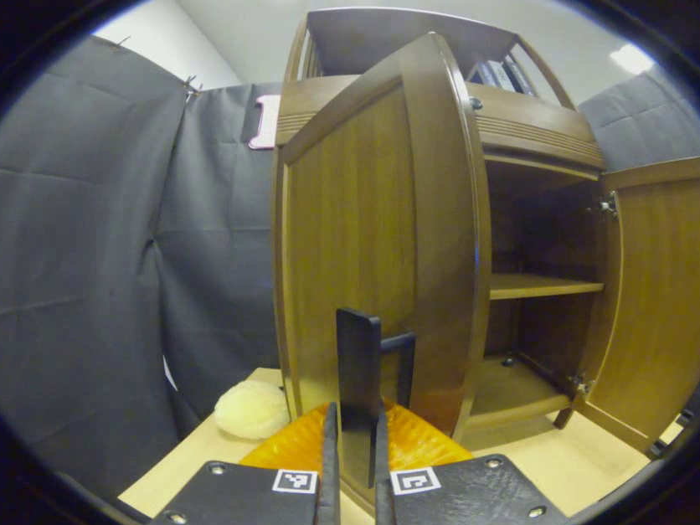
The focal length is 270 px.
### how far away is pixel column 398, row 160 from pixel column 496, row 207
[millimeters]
626 mm.

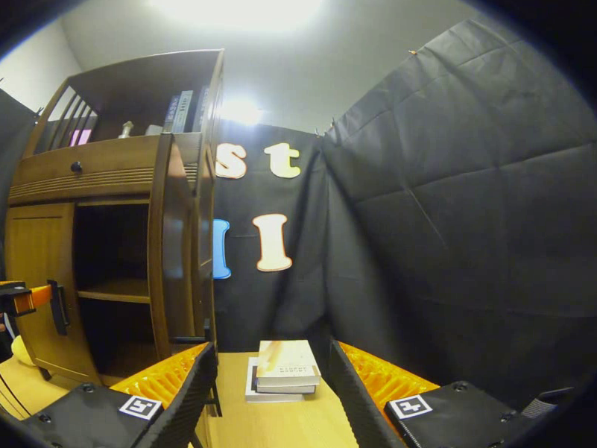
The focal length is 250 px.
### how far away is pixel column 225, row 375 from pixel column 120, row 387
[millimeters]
757 mm.

